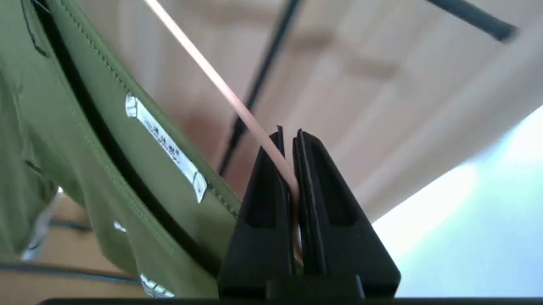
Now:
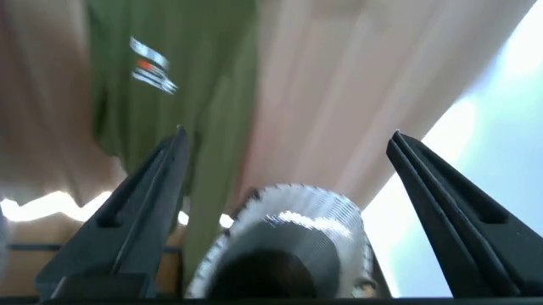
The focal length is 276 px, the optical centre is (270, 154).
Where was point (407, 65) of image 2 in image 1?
[418, 128]
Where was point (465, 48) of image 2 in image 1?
[476, 125]
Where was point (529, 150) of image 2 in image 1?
[513, 232]
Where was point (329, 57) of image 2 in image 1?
[346, 107]
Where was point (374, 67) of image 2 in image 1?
[387, 124]
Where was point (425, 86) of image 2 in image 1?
[432, 149]
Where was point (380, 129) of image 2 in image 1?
[382, 175]
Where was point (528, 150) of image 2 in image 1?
[512, 232]
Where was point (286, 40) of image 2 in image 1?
[308, 87]
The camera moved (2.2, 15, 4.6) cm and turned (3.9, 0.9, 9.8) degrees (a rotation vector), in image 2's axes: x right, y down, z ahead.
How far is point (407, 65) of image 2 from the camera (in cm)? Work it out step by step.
Match in image 1: (418, 128)
Lens distortion: small
With the camera's turn undone = (418, 128) rotated by (-3.9, -0.9, -9.8) degrees = (407, 123)
Parallax in y = 123 - 65 = 58 px
Pixels from centre = 123 - 154 = -31 px
Depth = (focal length × move down - pixels from centre × move ahead) / parallax = (276 × 15 - (-31) × 4.6) / 58 = (4140 - (-142.6)) / 58 = 4282.6 / 58 = 73.8 cm
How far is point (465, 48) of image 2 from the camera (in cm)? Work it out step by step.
Match in image 1: (476, 125)
Lens distortion: small
With the camera's turn undone = (476, 125) rotated by (-3.9, -0.9, -9.8) degrees = (461, 111)
Parallax in y = 111 - 48 = 63 px
Pixels from centre = 111 - 154 = -43 px
Depth = (focal length × move down - pixels from centre × move ahead) / parallax = (276 × 15 - (-43) × 4.6) / 63 = (4140 - (-197.8)) / 63 = 4337.8 / 63 = 68.9 cm
